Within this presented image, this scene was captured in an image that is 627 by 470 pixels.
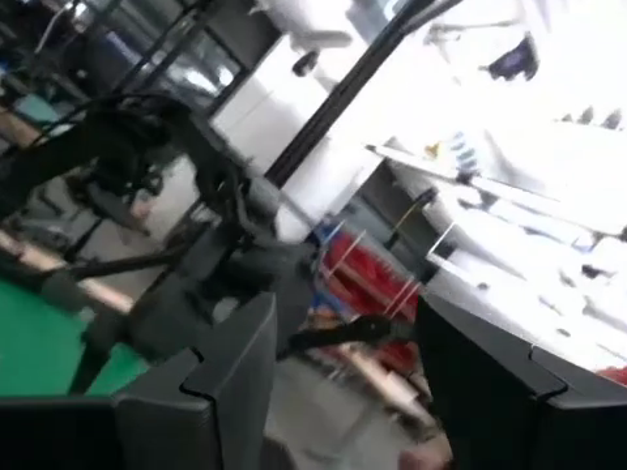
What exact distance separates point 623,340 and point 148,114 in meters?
4.83

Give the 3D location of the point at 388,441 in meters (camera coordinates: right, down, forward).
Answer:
(0.766, 2.121, 4.298)

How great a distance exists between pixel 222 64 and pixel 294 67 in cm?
71.7

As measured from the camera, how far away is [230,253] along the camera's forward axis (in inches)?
15.27

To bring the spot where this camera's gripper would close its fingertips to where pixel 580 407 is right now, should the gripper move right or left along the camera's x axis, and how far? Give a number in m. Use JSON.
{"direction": "right", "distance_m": 0.025}

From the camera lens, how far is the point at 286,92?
14.193 feet

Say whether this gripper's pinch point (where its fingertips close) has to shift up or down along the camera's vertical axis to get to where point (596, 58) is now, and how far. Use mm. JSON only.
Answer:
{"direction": "up", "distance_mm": 1323}

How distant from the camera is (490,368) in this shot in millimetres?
70

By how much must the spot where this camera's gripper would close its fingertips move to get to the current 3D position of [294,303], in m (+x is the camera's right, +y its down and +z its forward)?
(-0.025, 0.038, 0.247)

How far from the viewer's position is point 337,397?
5.12m

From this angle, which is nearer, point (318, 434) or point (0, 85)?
point (0, 85)

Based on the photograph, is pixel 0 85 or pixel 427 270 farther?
pixel 427 270

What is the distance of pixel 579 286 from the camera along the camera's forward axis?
4217 millimetres

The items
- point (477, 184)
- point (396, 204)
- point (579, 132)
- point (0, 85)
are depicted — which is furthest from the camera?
point (396, 204)

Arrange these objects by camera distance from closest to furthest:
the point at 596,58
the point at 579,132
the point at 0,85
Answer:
the point at 0,85, the point at 596,58, the point at 579,132

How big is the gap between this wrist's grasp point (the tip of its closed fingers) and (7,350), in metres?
0.60

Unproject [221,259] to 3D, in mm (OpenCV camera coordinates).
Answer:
(-84, 22, 382)

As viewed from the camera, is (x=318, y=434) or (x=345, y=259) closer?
(x=318, y=434)

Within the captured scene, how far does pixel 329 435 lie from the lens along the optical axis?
3975mm

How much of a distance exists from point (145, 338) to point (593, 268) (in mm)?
4743

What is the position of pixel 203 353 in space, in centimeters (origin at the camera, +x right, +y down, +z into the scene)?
(-1.9, 2.0, 7.1)

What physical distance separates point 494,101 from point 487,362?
4487 millimetres

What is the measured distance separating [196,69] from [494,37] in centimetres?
274.1

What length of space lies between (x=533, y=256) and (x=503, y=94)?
174.7 centimetres

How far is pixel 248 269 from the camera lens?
0.36 meters

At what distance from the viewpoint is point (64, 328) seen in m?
0.68

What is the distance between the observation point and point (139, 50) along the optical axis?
3.56m
